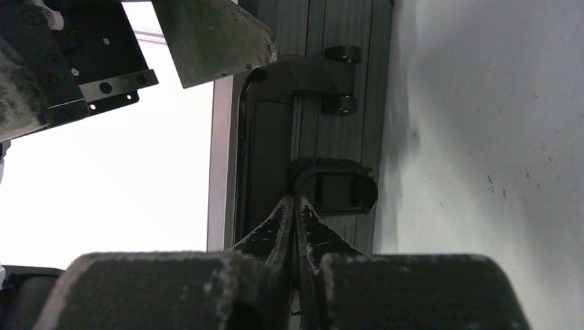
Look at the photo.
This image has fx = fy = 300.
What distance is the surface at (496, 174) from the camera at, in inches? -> 4.8 in
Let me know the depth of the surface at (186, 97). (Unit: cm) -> 85.9 cm
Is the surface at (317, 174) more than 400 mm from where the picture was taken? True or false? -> False
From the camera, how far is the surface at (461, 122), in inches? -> 5.5 in
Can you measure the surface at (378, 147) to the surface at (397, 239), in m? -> 0.059 m
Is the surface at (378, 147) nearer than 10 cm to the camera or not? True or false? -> False
